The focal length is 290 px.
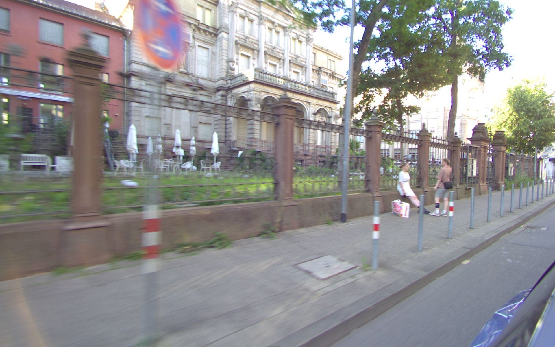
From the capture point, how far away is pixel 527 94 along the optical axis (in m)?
24.5

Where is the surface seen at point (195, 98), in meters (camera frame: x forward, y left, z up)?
(4.54, 1.23, 1.10)

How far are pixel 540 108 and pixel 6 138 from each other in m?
33.6

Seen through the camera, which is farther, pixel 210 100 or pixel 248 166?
pixel 248 166

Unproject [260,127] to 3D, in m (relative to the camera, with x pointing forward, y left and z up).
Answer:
(5.34, 0.26, 0.76)

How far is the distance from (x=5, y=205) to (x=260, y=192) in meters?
4.21

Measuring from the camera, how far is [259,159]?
536 centimetres

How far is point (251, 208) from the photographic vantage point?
5.09m

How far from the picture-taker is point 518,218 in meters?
8.29

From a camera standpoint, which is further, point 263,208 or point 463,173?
point 463,173

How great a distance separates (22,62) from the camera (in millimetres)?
3156

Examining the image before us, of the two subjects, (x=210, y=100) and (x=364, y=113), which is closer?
(x=210, y=100)

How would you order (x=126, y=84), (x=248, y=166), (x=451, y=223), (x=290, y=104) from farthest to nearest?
(x=451, y=223) → (x=290, y=104) → (x=248, y=166) → (x=126, y=84)

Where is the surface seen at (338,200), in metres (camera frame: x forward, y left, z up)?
(6.83, -1.55, -0.70)

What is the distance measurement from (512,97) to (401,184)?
23.5m

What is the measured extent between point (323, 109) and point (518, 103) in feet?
87.2

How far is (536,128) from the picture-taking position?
24313 mm

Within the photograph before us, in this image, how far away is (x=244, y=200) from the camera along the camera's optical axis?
19.7 ft

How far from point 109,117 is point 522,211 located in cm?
2153

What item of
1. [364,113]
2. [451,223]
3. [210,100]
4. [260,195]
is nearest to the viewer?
[210,100]

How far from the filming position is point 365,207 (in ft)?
24.6

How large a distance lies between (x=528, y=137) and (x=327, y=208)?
30.9m

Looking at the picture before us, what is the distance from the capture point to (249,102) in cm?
522
